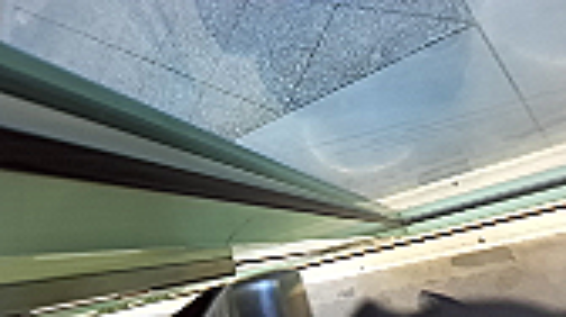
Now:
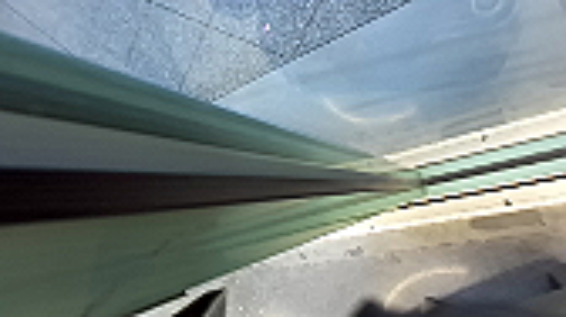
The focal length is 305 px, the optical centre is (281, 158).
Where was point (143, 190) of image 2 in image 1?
moved
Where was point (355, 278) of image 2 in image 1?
out of view
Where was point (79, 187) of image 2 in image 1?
on the gripper
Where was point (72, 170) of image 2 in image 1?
on the gripper
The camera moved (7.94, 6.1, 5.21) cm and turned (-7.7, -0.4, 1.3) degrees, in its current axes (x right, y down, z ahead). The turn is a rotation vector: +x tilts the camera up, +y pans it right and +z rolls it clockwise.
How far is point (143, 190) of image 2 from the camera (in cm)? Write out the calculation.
Match in image 1: it moved, so can't triangulate
Estimated depth ≈ 13.8 cm
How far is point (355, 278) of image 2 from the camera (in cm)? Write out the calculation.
Match in image 1: out of view, so can't triangulate
Estimated depth ≈ 107.3 cm
